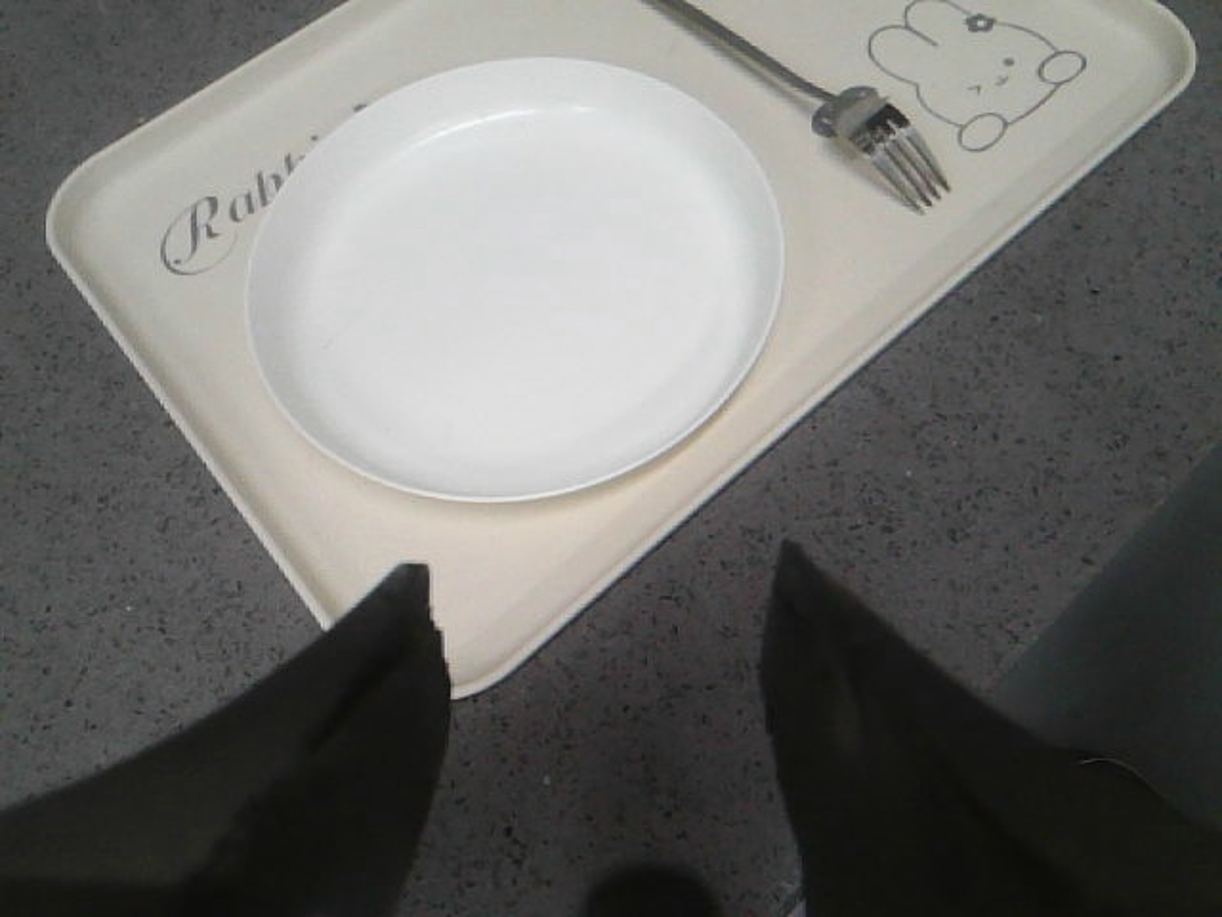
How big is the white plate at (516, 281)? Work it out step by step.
Real size: about 18.4 cm
Opposite edges: (249, 279), (779, 279)
Apparent size = 779 - 249 = 530 px
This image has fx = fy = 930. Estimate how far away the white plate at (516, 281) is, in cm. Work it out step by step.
Depth = focal length * real size / apparent size = 930 * 18.4 / 530 = 32.3 cm
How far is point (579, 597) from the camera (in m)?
0.281
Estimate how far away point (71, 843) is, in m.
0.062
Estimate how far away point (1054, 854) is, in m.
0.063
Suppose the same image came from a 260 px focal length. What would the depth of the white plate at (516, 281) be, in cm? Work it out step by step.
Depth = focal length * real size / apparent size = 260 * 18.4 / 530 = 9.0 cm
